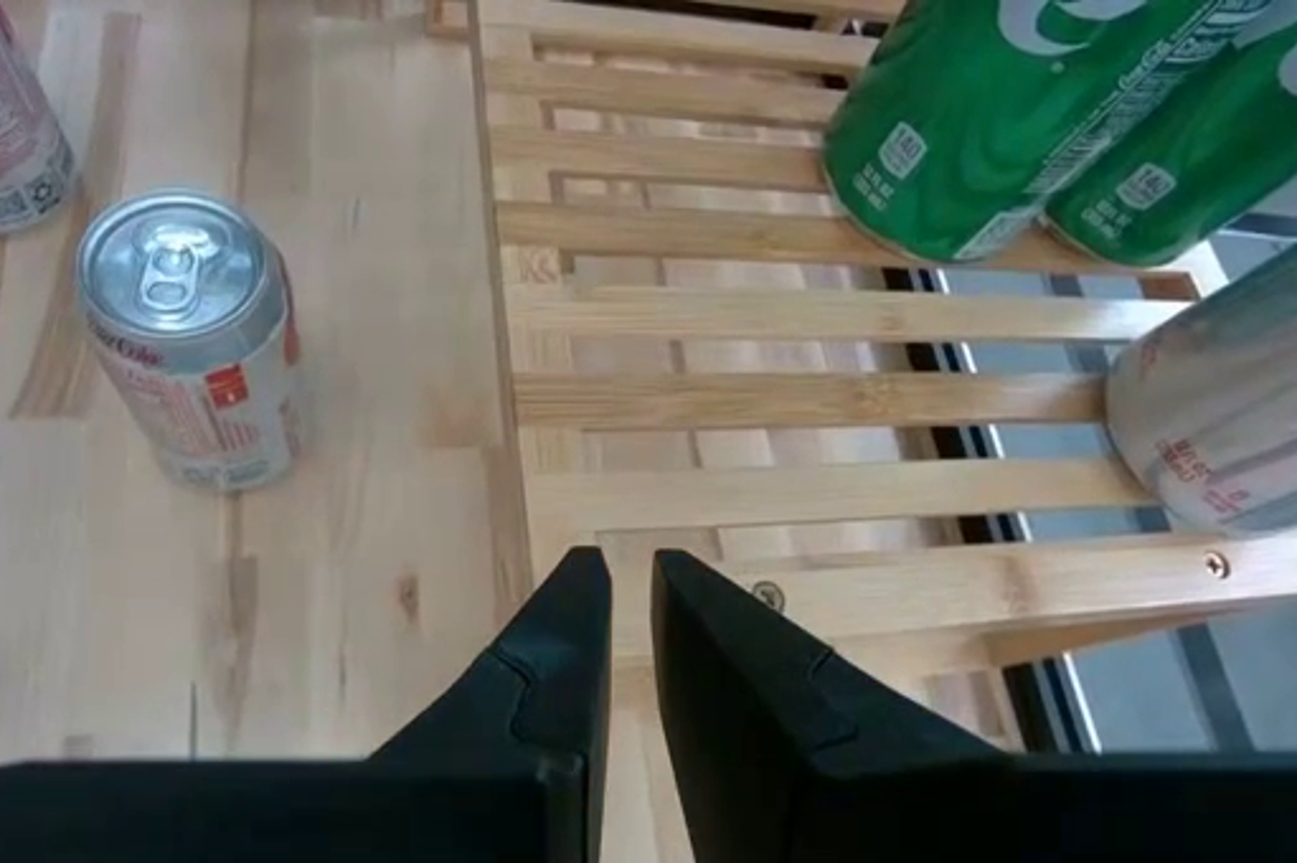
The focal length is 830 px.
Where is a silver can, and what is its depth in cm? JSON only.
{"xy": [181, 270], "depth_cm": 24.9}
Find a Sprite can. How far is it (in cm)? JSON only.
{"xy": [1011, 85], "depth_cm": 18.8}
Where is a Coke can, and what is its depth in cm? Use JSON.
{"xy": [1247, 389], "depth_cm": 19.8}
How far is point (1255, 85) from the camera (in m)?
0.204
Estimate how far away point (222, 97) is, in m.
0.422
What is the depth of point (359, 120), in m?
0.435
